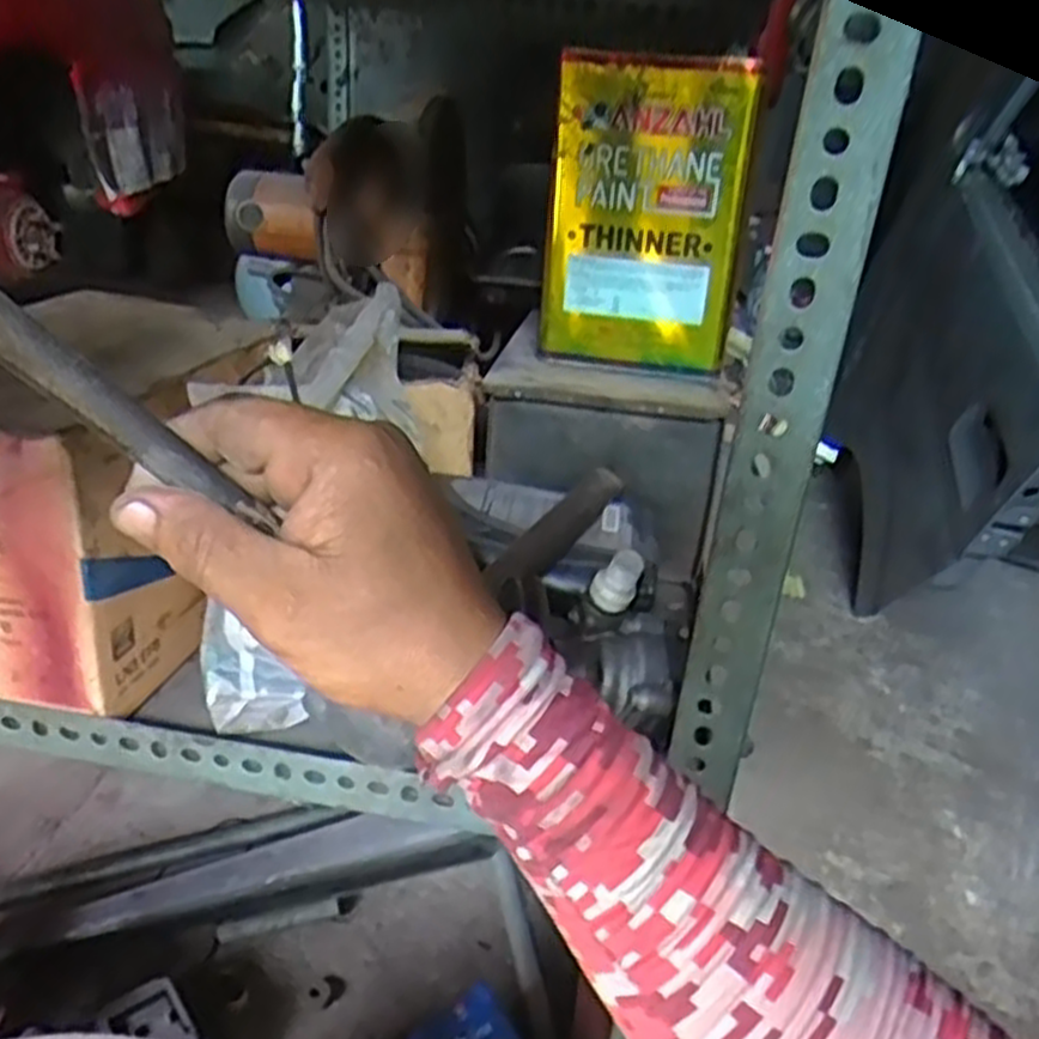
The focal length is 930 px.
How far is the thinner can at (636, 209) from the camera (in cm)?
80.0
